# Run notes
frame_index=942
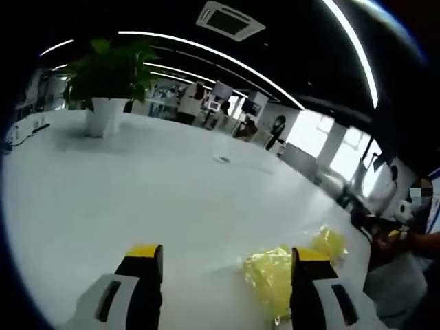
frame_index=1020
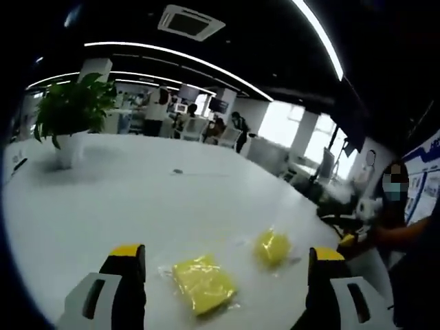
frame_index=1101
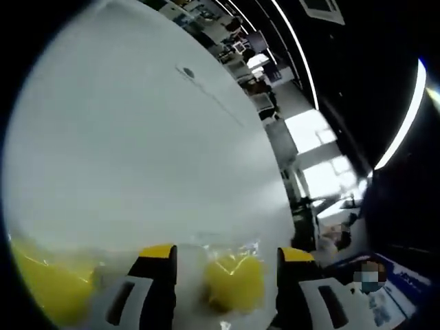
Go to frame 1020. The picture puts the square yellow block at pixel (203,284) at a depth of 161 mm.
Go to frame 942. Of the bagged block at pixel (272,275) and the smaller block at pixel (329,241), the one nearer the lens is the bagged block.
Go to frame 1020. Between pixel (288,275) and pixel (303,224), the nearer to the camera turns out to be pixel (288,275).
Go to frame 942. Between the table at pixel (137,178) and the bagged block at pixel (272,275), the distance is 270 mm.
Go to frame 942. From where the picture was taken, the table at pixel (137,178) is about 243 mm away.
